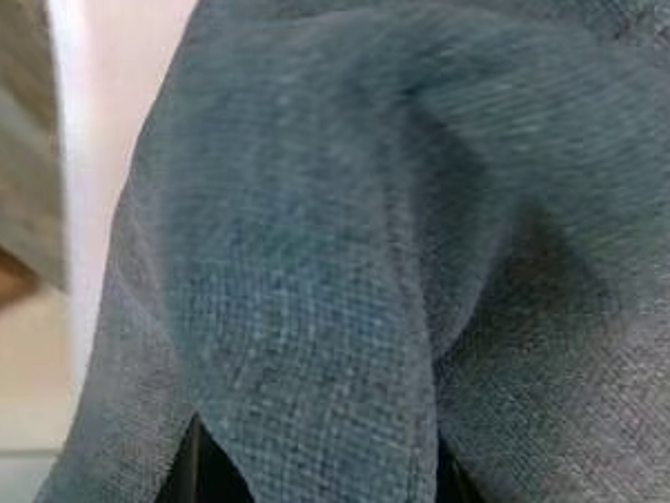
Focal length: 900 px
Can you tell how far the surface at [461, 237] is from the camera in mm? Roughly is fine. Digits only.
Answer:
83
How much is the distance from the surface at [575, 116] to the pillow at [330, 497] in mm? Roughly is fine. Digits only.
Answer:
38
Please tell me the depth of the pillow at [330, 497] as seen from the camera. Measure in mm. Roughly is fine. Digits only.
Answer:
66
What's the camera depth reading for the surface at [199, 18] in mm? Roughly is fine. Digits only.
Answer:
93
